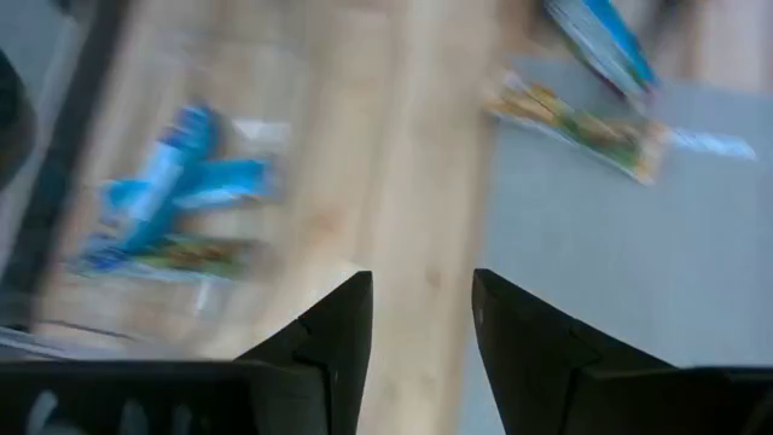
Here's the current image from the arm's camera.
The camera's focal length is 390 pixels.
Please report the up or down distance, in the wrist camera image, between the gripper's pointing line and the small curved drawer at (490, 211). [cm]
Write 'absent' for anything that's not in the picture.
absent
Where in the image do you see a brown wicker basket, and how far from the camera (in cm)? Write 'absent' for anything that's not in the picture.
absent
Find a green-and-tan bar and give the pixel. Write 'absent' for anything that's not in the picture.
(580, 121)
